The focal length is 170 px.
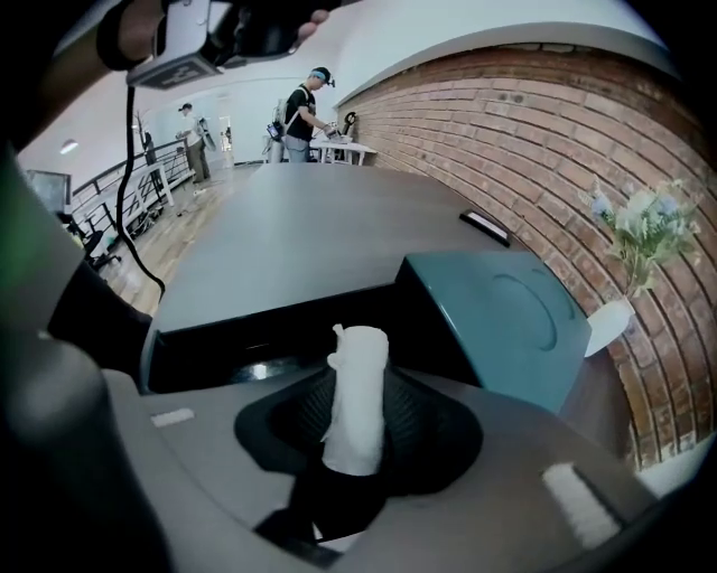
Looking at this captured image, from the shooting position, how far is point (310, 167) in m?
0.549

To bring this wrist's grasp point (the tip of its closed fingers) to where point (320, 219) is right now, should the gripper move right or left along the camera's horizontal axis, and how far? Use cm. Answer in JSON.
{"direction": "left", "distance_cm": 6.5}

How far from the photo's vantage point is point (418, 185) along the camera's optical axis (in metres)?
0.560

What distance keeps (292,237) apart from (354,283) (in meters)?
0.121

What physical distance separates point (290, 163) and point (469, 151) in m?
0.730

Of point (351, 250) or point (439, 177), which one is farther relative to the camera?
point (439, 177)

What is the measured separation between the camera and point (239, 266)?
17.6 cm

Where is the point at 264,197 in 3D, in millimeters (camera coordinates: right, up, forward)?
(-217, 195, 321)

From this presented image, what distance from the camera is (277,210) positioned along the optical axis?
0.281m

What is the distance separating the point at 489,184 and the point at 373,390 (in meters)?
0.719

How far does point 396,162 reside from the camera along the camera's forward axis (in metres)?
1.029

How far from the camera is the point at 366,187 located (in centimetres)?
43.6

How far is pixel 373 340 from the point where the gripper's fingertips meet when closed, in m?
0.022

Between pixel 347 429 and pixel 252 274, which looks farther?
pixel 252 274

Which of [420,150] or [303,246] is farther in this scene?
[420,150]

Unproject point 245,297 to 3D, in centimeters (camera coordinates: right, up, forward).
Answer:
(-11.9, -1.3, 15.2)

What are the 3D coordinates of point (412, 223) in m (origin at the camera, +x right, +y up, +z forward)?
(0.101, 0.124, 0.321)

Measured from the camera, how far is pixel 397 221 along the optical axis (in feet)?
1.037

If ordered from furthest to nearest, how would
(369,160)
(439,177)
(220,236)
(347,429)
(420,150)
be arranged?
(369,160), (420,150), (439,177), (220,236), (347,429)

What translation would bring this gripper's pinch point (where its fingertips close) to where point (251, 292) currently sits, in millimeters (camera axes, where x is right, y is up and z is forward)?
(-108, 45, 50)

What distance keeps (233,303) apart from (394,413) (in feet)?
0.552

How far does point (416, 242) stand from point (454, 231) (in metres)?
0.135

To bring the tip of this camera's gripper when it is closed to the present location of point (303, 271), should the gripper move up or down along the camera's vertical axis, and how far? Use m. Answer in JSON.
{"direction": "up", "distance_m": 0.068}

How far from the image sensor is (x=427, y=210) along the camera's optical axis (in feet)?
1.266

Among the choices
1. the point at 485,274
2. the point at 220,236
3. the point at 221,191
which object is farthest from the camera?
the point at 221,191

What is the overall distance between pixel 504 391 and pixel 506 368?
0.048ft

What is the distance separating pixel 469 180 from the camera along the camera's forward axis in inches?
21.20
